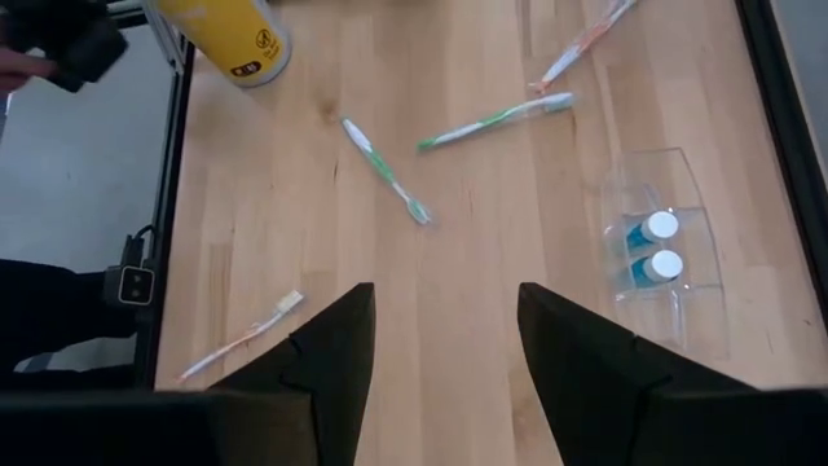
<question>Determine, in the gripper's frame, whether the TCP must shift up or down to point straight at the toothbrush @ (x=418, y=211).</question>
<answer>down</answer>
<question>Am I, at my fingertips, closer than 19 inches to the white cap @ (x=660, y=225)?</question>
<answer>yes</answer>
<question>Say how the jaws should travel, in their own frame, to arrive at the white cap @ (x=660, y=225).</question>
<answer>7.7 inches to the right / 2.4 inches down / 9.0 inches forward</answer>
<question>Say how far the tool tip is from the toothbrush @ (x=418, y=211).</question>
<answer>14.8 inches</answer>
